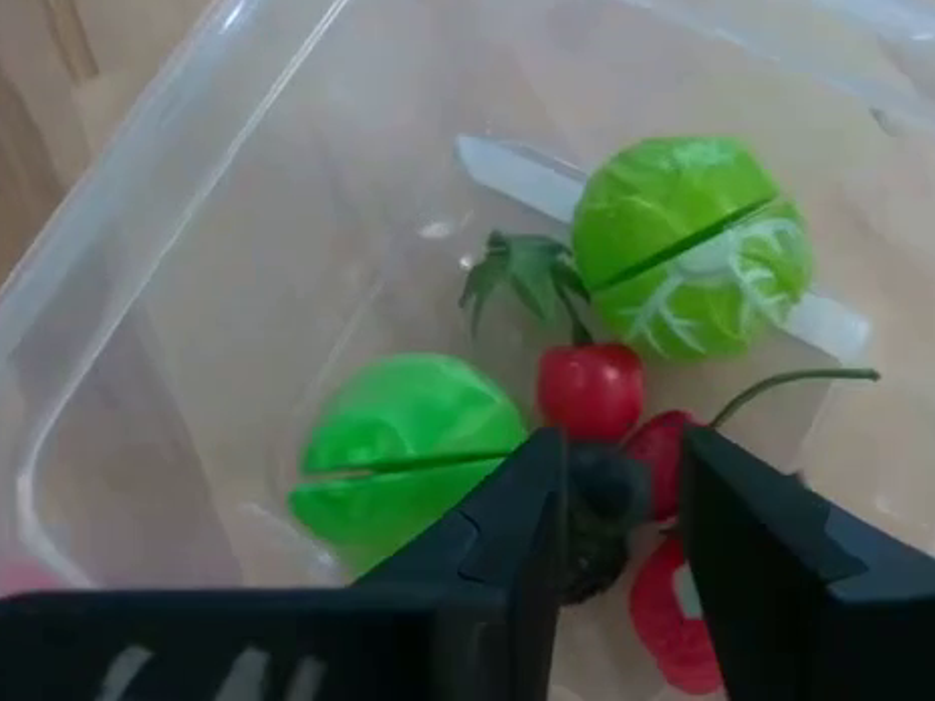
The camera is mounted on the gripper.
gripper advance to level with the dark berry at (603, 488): 1.2 cm
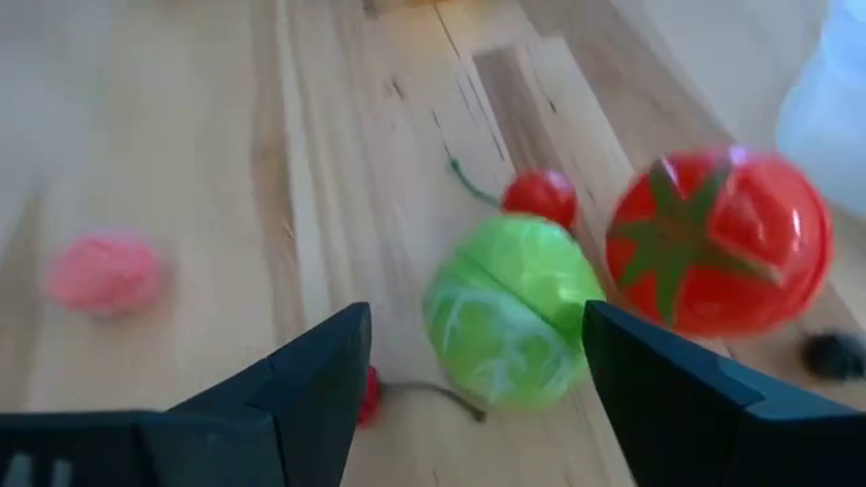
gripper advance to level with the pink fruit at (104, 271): 3.0 cm
